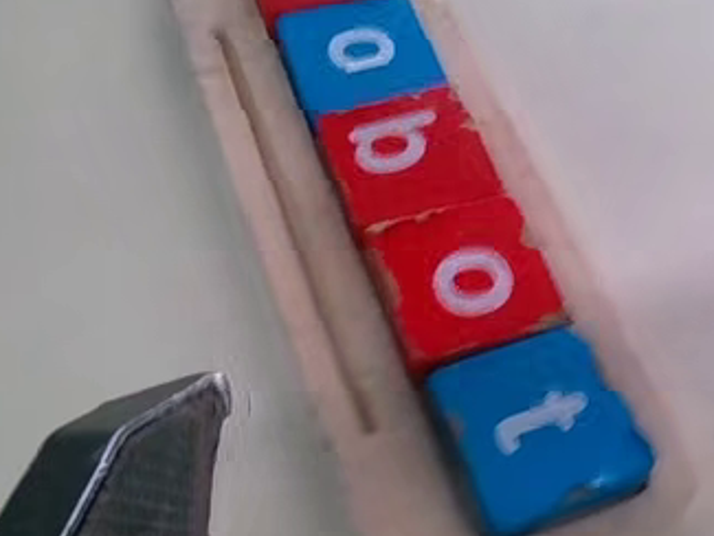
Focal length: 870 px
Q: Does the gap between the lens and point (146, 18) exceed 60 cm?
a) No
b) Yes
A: a) No
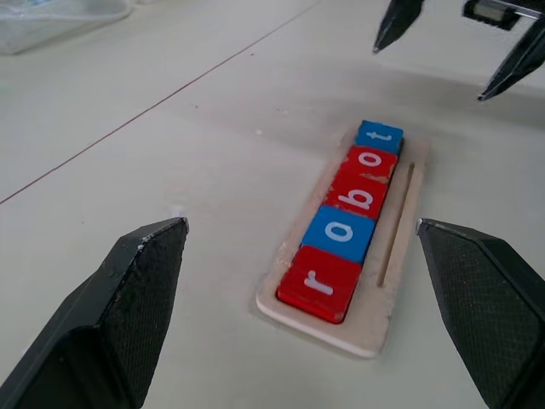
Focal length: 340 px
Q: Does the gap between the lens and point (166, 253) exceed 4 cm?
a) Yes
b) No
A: a) Yes
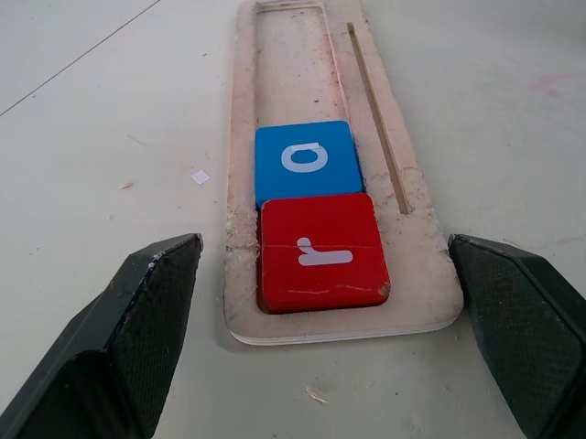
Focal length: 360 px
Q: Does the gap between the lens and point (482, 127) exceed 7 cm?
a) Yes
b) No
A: a) Yes
